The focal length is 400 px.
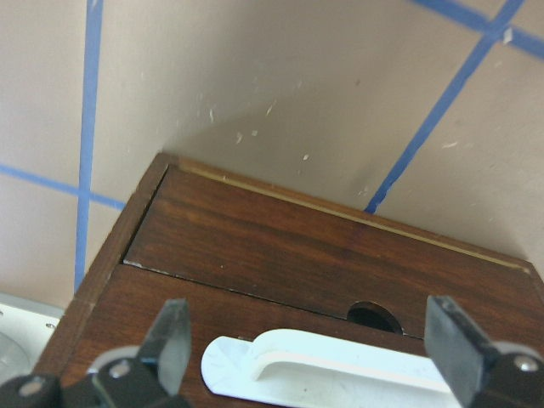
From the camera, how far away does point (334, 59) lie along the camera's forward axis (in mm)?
262

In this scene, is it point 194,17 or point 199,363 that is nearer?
point 199,363

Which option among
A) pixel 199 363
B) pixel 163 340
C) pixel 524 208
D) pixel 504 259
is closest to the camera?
pixel 163 340

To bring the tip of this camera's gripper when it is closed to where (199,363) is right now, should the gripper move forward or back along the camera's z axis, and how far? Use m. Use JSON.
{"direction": "forward", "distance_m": 0.042}

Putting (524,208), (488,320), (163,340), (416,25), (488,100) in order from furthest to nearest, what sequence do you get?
(524,208) > (488,320) > (488,100) > (416,25) > (163,340)

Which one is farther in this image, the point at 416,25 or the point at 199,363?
the point at 416,25

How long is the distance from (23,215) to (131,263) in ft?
0.701

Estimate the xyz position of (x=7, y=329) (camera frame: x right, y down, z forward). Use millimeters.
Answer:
(-328, 153, 478)

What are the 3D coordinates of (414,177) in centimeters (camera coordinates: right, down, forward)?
(10.8, -2.1, 31.7)

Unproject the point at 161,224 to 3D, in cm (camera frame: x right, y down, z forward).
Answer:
(-7.7, 1.4, 26.0)

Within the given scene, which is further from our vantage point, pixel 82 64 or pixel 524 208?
pixel 524 208

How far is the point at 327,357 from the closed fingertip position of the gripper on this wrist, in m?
0.048

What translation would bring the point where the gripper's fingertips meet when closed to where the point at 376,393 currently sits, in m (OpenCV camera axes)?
(0.039, 0.059, 0.046)

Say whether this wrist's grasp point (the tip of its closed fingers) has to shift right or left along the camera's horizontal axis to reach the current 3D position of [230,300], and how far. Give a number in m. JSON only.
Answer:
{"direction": "left", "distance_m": 0.040}

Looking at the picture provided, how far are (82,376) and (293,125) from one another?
0.674ft

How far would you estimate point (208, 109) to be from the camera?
293 mm

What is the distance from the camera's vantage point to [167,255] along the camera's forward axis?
0.800 feet

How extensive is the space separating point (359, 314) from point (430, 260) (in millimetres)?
97

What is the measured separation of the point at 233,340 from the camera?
210 mm

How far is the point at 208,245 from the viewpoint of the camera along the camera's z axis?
26.0 centimetres

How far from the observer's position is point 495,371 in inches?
3.61

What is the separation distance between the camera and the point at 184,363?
13.8 centimetres

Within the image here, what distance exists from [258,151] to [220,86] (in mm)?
58

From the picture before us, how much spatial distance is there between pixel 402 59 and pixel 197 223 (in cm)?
17.4

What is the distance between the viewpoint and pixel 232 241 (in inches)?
10.58

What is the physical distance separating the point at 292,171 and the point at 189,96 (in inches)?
3.86

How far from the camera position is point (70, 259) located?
16.17 inches
